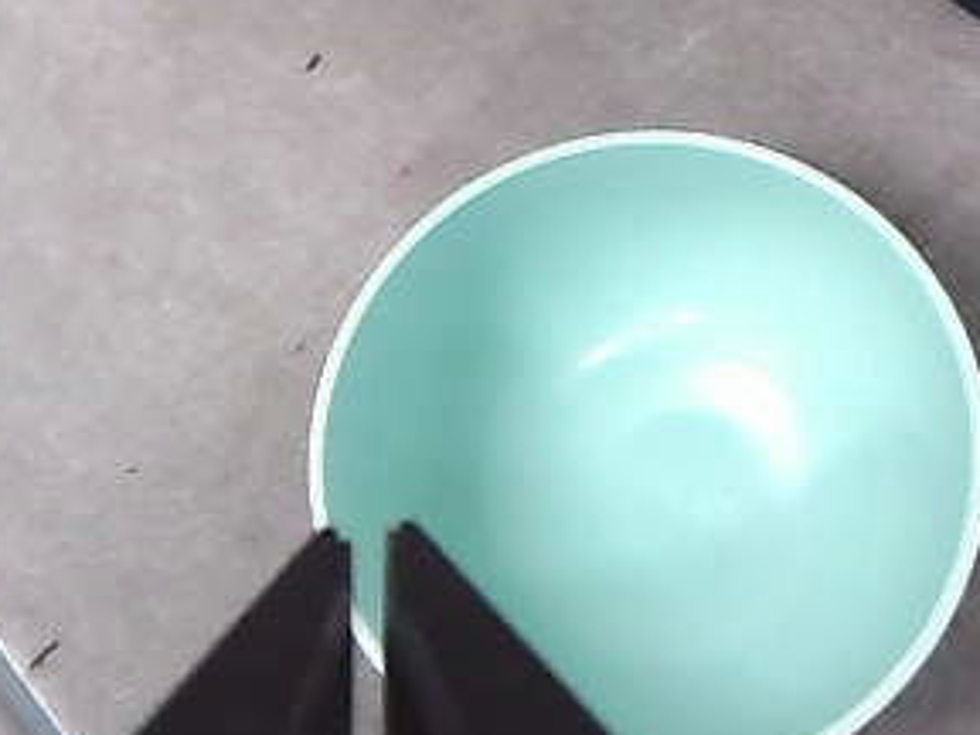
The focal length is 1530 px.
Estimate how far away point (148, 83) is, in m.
0.41
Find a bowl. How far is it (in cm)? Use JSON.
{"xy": [661, 382], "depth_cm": 32.4}
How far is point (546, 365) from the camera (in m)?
0.32
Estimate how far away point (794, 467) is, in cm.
31.5
